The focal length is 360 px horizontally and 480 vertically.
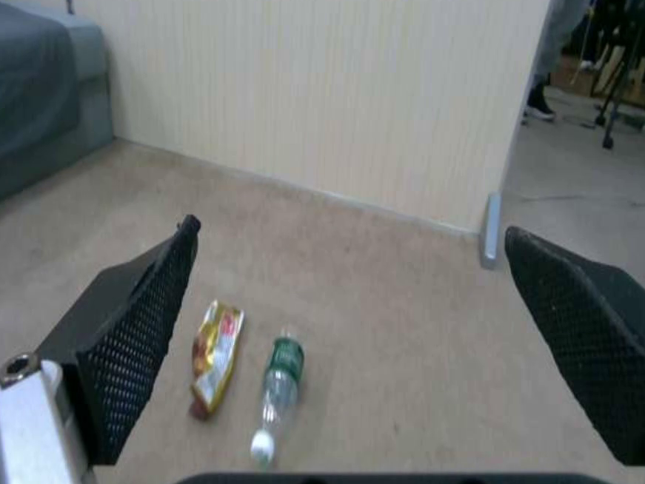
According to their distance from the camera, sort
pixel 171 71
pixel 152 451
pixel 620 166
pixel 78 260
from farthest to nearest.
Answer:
pixel 620 166
pixel 171 71
pixel 78 260
pixel 152 451

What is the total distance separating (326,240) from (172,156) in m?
0.615

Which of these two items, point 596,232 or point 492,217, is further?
point 596,232

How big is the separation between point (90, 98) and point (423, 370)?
1118 millimetres

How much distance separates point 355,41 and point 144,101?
708 millimetres

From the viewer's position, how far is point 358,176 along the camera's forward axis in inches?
44.08

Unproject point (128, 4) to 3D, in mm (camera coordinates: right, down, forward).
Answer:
(-583, -538, 1099)

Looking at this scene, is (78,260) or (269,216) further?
(269,216)

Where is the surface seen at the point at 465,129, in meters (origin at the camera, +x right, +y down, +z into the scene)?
(0.398, -0.235, 1.005)

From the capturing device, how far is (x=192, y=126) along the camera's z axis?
1.188m

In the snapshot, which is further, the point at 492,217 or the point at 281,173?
the point at 281,173

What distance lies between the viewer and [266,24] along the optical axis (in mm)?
1033

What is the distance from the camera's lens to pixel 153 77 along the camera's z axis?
1.161 m

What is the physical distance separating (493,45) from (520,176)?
0.737 meters

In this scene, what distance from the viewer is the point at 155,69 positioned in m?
1.150

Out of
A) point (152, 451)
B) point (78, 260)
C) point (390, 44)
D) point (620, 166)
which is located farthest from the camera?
point (620, 166)

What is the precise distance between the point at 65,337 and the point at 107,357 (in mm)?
10

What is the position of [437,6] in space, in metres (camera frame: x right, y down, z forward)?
(0.294, -0.452, 0.925)

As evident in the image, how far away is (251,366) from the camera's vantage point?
64.3 cm

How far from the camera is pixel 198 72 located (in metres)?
1.122

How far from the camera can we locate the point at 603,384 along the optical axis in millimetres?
80

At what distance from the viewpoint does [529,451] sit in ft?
1.907

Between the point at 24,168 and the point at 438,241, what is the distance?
1.117 metres
